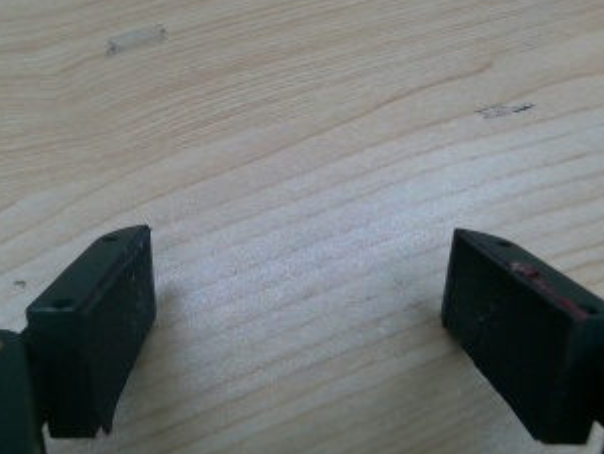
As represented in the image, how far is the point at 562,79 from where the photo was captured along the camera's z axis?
0.515 feet

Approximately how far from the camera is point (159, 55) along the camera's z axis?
0.148 meters

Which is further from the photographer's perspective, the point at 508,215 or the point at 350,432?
the point at 508,215

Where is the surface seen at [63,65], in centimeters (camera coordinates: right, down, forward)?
(-8.2, -5.6, 14.2)

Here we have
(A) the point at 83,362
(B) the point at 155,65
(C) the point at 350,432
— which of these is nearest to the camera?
(A) the point at 83,362

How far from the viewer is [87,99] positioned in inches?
5.34

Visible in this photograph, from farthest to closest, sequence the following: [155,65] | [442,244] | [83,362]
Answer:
[155,65] > [442,244] > [83,362]

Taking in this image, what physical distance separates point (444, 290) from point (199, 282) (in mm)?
63

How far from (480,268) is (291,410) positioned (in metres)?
0.051

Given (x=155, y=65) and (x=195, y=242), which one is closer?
(x=195, y=242)

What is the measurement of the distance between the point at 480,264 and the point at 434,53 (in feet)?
0.332

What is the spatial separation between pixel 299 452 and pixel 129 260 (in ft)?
0.184

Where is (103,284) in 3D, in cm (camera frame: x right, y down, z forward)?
(-3.2, 0.9, 6.7)

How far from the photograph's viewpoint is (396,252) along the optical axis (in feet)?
0.393

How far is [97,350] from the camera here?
0.208 feet

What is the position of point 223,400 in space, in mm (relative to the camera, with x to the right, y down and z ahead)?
(-18, 40, 98)

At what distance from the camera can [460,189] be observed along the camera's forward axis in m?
0.131

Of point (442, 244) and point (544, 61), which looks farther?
point (544, 61)

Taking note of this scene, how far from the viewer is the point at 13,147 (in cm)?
12.4

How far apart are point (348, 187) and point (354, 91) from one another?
0.038m

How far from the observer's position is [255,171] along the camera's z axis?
0.128 meters

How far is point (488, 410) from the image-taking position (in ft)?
0.337

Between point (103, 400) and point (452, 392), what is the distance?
0.077 m
